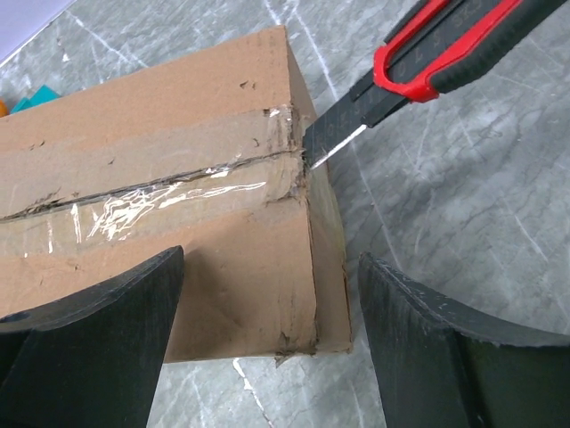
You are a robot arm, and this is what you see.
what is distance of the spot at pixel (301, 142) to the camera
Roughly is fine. 16 cm, roughly.
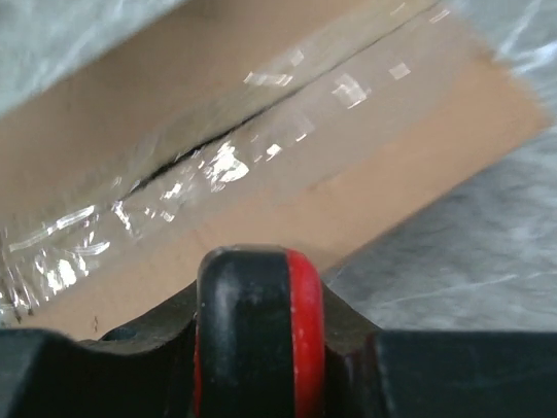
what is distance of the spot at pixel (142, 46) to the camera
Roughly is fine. 22 cm, roughly.
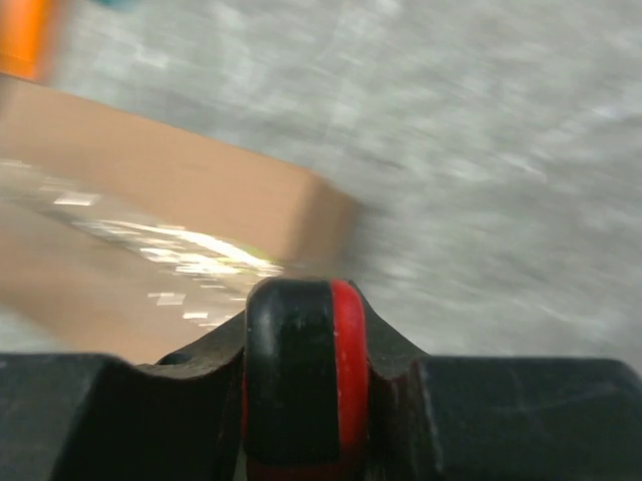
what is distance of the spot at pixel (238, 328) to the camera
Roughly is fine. 10 cm, roughly.
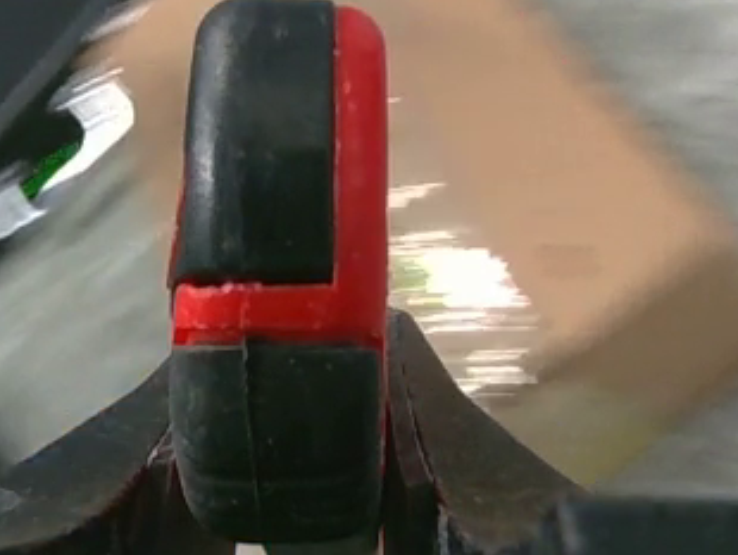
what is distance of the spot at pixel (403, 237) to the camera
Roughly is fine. 30 cm, roughly.
